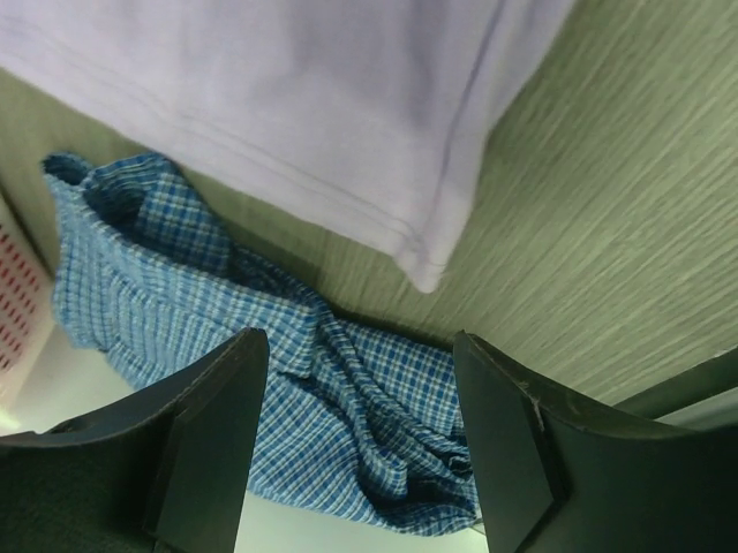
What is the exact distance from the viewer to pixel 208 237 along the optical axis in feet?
0.724

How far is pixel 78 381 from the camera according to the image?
39.5 centimetres

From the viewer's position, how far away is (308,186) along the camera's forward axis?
0.611 feet

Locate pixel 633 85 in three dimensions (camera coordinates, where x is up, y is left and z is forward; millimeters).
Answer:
(51, -69, 118)

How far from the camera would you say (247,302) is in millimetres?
203

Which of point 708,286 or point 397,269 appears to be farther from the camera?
point 397,269

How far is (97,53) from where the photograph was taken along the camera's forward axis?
176 mm

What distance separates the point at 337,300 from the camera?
240 mm

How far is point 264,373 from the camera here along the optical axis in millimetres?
141

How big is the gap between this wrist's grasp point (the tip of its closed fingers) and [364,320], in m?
0.095

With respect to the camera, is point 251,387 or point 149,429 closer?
point 149,429

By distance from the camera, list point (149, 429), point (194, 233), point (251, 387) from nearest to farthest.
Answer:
point (149, 429), point (251, 387), point (194, 233)

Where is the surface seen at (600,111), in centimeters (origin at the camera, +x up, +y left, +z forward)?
(4.7, -6.4, 12.5)

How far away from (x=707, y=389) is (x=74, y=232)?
0.339m

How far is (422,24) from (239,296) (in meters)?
0.131

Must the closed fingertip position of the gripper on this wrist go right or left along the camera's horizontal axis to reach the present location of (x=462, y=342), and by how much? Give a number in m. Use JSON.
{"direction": "right", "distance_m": 0.031}

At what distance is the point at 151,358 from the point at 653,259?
286mm

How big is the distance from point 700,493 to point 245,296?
0.590 feet

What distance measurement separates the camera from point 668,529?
0.162 feet

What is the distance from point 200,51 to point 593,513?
6.84 inches

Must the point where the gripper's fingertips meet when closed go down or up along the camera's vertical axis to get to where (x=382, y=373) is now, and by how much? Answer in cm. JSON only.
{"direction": "down", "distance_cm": 2.9}

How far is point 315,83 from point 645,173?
0.352 ft

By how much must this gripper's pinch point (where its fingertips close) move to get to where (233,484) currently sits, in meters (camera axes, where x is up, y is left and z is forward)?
(-0.031, 0.029, -0.041)

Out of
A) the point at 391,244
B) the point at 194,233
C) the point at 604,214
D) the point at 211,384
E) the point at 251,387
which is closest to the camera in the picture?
the point at 211,384

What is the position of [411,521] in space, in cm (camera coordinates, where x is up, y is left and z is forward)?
(-12.4, -2.1, 22.9)

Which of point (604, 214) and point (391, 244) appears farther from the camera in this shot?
point (391, 244)

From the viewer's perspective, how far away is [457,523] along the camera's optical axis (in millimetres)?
241
